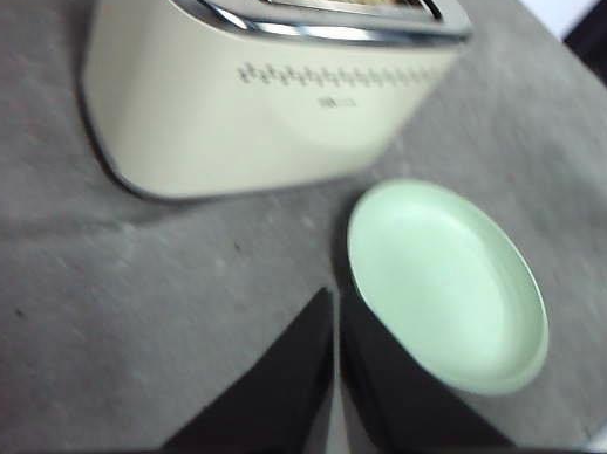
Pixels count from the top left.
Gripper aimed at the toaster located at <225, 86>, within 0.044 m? no
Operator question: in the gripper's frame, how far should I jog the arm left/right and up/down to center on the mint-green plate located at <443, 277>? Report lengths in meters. The alignment correction needed for the mint-green plate located at <443, 277> in the tool frame is 0.097 m right and 0.191 m down.
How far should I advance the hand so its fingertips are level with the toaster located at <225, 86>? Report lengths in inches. About 8.1 in.
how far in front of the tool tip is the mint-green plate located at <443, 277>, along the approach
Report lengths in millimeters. About 322 mm, forward only.
